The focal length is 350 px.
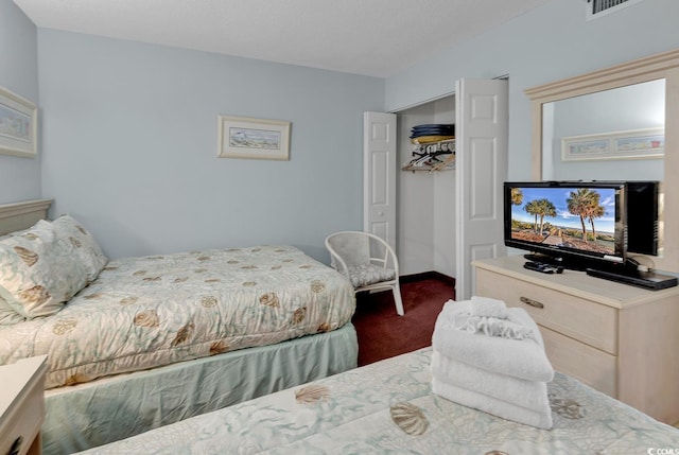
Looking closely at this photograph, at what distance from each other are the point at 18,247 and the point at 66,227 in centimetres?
77

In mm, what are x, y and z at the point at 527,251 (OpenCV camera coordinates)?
(1407, 182, 2623)

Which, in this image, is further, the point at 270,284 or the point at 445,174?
the point at 445,174

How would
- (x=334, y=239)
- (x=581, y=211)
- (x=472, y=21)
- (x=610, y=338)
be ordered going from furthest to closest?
1. (x=334, y=239)
2. (x=472, y=21)
3. (x=581, y=211)
4. (x=610, y=338)

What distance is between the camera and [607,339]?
1619mm

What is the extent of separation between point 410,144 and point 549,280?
285 cm

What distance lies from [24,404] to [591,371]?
225cm

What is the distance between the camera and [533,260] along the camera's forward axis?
2.33 m

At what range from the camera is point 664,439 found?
80 cm

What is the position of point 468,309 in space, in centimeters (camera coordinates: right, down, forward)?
(43, 27, 117)

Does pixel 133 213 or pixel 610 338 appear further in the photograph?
pixel 133 213

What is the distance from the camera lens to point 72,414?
5.44 ft

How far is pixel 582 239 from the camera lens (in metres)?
2.05

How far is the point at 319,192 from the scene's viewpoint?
3934mm

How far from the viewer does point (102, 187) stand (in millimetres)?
3068

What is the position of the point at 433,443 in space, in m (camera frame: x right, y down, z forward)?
(0.22, 0.51, 0.82)

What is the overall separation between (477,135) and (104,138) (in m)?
3.17

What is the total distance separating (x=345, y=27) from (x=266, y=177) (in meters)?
1.60

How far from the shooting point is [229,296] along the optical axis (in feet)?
6.83

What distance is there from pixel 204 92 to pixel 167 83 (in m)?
0.32

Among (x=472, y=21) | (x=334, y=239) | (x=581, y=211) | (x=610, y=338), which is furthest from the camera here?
(x=334, y=239)

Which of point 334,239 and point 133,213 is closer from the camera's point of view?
point 133,213

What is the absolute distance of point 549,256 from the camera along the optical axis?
234 centimetres
